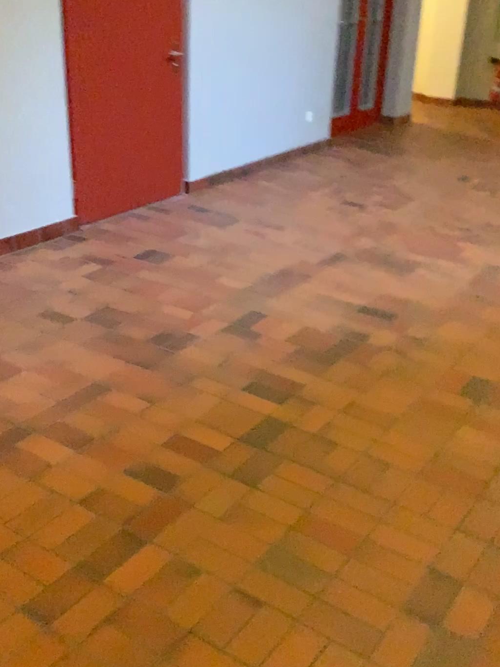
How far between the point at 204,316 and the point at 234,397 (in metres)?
0.79

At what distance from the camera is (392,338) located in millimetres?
3601

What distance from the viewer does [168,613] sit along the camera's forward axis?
204 cm

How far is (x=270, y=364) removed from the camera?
334cm

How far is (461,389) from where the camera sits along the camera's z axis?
3176 mm

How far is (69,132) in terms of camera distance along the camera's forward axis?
4850 millimetres

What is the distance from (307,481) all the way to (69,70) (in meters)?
3.28

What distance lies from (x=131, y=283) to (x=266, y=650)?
2.54 meters

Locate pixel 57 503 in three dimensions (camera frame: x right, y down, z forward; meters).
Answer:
(-0.60, 0.53, 2.44)

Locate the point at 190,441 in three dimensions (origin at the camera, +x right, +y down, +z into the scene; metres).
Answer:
(-0.21, 0.39, 2.79)

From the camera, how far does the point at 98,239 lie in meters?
4.79

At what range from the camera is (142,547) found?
2.27 meters

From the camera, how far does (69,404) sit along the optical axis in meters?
2.99

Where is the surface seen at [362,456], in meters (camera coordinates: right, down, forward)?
(0.39, 0.43, 2.74)

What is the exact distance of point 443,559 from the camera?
2.27 metres

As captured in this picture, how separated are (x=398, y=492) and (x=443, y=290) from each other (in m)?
1.85

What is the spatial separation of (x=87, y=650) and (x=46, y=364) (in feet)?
5.17
